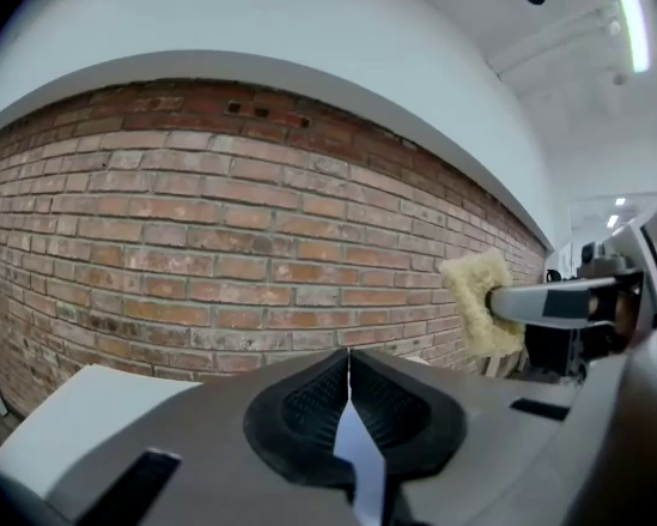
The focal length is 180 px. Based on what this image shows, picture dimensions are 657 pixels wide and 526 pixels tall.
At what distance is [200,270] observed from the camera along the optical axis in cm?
37.1

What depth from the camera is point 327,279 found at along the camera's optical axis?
46.7 cm

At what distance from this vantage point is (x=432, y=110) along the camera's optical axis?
0.410 m

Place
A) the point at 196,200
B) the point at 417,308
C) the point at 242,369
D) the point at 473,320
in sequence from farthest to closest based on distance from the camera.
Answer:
the point at 417,308
the point at 242,369
the point at 196,200
the point at 473,320

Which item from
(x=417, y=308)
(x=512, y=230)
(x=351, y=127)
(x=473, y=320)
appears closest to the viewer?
(x=473, y=320)

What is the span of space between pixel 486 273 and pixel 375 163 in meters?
0.506

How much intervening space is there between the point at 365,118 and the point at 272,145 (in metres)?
0.285

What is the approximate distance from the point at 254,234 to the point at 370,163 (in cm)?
39.0

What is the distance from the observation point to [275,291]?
42.7 centimetres

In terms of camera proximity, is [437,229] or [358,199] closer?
[358,199]

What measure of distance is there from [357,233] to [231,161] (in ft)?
1.219

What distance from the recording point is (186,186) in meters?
0.352

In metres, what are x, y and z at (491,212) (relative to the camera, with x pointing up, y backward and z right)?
(0.286, -0.766, 0.907)

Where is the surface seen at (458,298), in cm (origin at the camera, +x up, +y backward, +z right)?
(-2.8, -11.8, 10.0)

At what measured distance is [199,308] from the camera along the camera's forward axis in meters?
0.371

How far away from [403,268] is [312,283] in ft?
0.978

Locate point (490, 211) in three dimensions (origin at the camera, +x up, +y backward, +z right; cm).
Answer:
(29.0, -76.2, 89.2)

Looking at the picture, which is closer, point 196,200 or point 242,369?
point 196,200

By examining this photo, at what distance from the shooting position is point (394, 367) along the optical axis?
79mm

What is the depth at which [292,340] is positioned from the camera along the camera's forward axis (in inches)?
17.42

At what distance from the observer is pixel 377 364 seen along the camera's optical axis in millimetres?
85

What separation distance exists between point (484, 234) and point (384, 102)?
0.808 metres

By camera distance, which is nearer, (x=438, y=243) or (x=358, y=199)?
(x=358, y=199)
